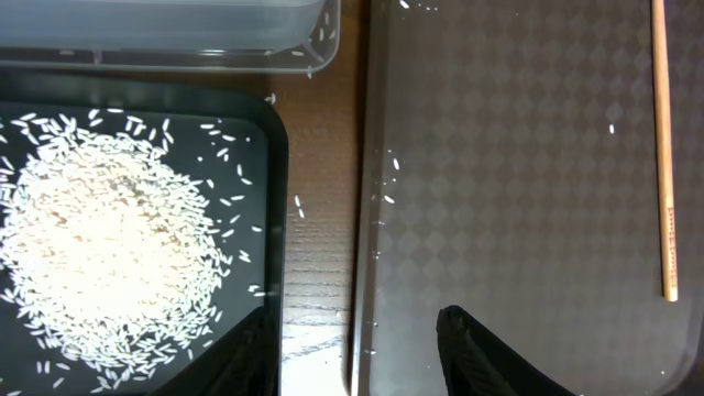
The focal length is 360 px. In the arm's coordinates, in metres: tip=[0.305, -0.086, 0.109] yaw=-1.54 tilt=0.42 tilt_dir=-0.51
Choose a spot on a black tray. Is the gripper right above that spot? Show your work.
Black tray: at (45, 94)
Going straight down, the gripper lands at: (307, 234)
Error right in the image ≈ -0.127 m
Error up in the image ≈ 0.074 m
Image right, in the arm's axes = (cos(yaw), sin(yaw)) = (cos(-1.54), sin(-1.54)) = (0.031, -1.000)
Image up, in the arm's axes = (-sin(yaw), cos(yaw)) = (1.000, 0.031)
Move = error right × image right + error up × image up = -0.127 × (0.031, -1.000) + 0.074 × (1.000, 0.031) = (0.070, 0.129) m
New position = tip + move = (0.305, -0.086) + (0.070, 0.129) = (0.375, 0.043) m
Distance to move = √(0.070² + 0.129²) = 0.147 m
Lined up (within 0.02 m)? 0.147 ≥ 0.02, so no
